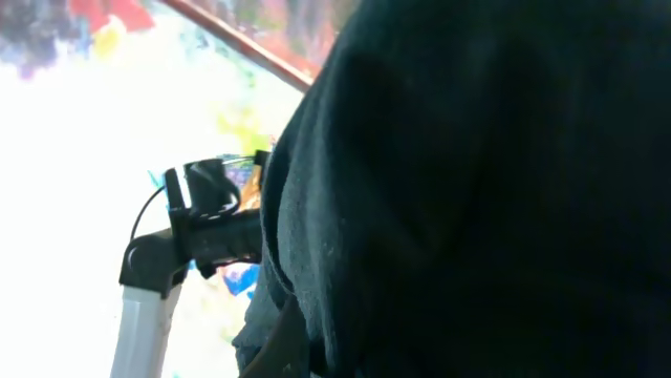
What depth does the camera see the surface at x=18, y=322 at? Measure in cm. around 113 centimetres
depth from camera for the surface at x=91, y=209
Measure in cm. around 112 centimetres
Tell me how far into the scene the surface at x=155, y=139 sits, measured from the camera. Measure in cm. around 109 centimetres
Give the depth of the surface at x=182, y=68 relative to the camera. Measure in cm. around 108 centimetres
